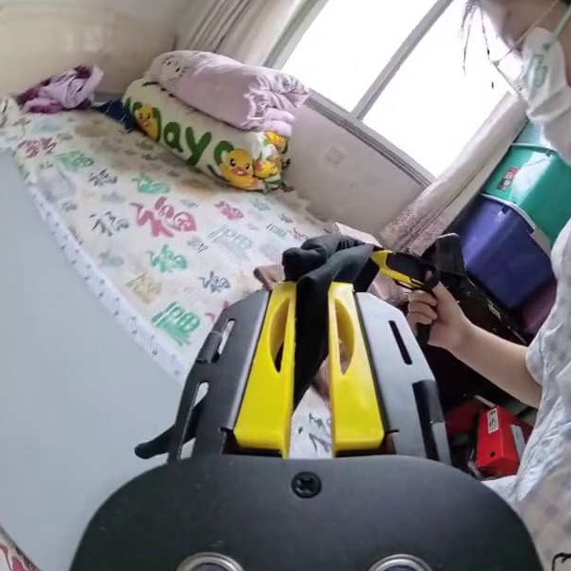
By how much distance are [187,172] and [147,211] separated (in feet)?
1.612

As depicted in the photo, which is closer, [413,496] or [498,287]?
[413,496]

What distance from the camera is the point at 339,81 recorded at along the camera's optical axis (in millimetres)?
1582

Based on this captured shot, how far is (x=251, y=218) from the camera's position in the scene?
48.35 inches

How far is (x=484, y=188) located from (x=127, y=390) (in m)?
1.757

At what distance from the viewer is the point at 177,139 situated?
3.932ft

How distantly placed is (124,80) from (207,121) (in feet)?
3.888

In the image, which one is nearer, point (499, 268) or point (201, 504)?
point (201, 504)

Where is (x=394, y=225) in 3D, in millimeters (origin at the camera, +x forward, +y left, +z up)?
(1497, -667, 366)

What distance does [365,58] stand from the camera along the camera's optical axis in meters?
1.425

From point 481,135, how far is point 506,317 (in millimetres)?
1027

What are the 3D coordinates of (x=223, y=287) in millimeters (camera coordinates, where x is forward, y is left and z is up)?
(809, 194, -8)

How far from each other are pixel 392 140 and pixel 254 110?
1.094m

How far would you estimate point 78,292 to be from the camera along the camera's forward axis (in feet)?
1.753

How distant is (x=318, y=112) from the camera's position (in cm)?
151.7

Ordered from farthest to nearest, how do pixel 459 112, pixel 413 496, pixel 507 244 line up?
pixel 459 112 > pixel 507 244 > pixel 413 496

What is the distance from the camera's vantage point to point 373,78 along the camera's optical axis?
4.848ft

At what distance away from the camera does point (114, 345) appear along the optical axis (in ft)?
1.661

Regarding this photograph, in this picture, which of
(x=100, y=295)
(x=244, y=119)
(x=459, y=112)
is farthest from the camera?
(x=459, y=112)

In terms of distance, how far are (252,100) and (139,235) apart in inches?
29.84

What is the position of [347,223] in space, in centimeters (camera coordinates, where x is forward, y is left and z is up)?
(176.3, -43.1, 42.8)

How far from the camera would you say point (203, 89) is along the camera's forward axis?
3.393 feet

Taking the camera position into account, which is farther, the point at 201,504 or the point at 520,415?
the point at 520,415
